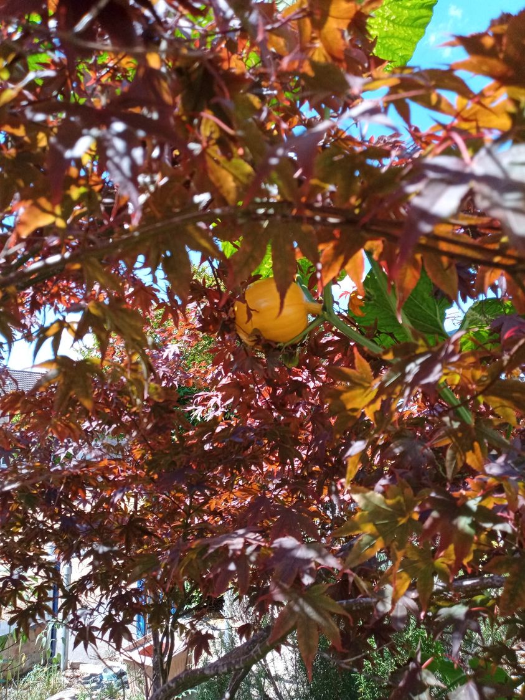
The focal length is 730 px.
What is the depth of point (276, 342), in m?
1.005
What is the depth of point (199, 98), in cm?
58.5
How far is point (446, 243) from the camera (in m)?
0.554
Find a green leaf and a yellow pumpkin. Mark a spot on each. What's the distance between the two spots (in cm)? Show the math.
Green leaf: pixel (412, 311), depth ≈ 104.0 cm
Yellow pumpkin: pixel (271, 314), depth ≈ 96.1 cm
Offset across the image ≈ 20.3 cm
Depth offset = 104.0 − 96.1 = 7.9 cm
Straight-line distance = √(offset across the image² + depth offset²) = √(20.3² + 7.9²) = 21.8 cm
